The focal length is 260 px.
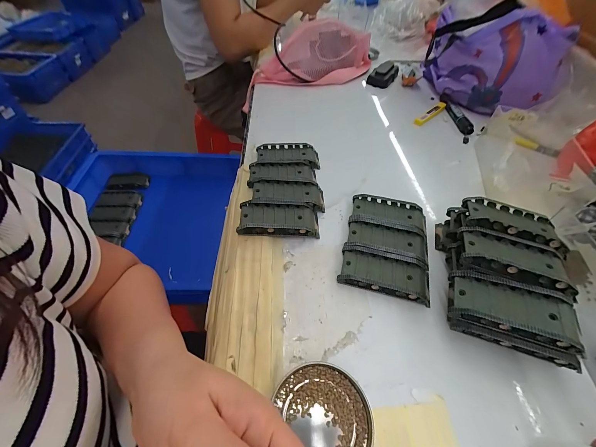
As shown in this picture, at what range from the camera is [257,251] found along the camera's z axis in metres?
0.291

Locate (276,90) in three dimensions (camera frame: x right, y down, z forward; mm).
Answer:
(-50, -316, 611)

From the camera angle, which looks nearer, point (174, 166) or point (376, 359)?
point (376, 359)

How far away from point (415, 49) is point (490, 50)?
1.062ft

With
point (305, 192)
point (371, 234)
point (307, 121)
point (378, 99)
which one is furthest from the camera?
point (307, 121)

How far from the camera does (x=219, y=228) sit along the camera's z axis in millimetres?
839

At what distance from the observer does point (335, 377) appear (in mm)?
222

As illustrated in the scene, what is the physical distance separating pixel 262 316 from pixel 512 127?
1.632 ft

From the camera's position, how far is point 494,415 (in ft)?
0.703

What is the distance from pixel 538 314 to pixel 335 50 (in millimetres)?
660

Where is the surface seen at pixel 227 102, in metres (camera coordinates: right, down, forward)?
(-0.240, -0.412, 0.876)

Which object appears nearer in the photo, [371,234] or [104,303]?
[104,303]

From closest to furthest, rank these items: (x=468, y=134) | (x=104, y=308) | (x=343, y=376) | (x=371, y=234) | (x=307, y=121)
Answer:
(x=343, y=376)
(x=104, y=308)
(x=371, y=234)
(x=468, y=134)
(x=307, y=121)

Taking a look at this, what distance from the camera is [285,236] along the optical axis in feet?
1.034

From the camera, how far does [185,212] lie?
79.8 cm

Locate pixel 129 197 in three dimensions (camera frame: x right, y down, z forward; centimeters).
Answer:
(-42.5, -6.5, 65.0)

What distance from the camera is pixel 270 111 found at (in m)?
0.686

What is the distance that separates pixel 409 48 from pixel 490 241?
72.8cm

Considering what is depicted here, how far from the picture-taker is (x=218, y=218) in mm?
816

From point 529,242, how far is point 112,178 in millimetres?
827

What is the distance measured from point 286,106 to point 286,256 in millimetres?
498

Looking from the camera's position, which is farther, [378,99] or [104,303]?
[378,99]

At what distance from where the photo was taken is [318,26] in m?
0.569
